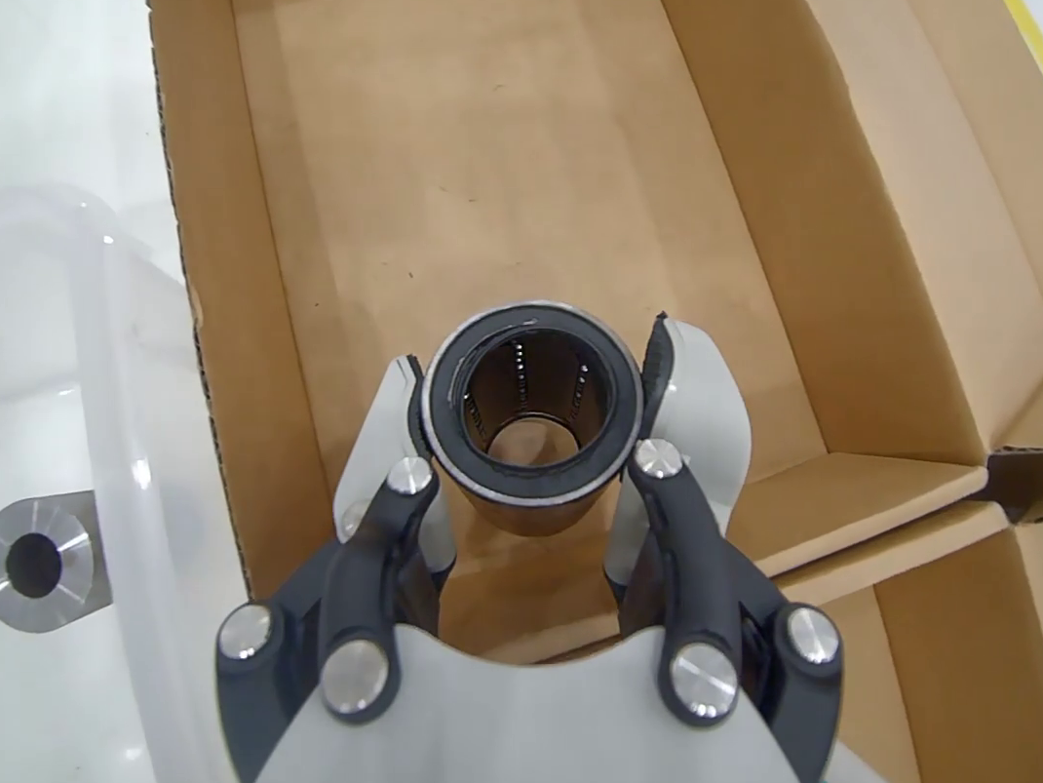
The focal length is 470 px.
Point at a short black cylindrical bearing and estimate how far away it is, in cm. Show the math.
Position in the image: (527, 481)
Edge pixels: (458, 484), (610, 331)
Size in the image = √((610 − 458)² + (484 − 331)²) = 216 px
True size ≈ 4.8 cm
Depth = focal length × true size ÷ size in the image = 470 × 4.8 ÷ 216 = 10.4 cm
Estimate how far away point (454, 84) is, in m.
0.211
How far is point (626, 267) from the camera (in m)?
0.203
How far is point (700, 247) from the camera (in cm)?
20.7
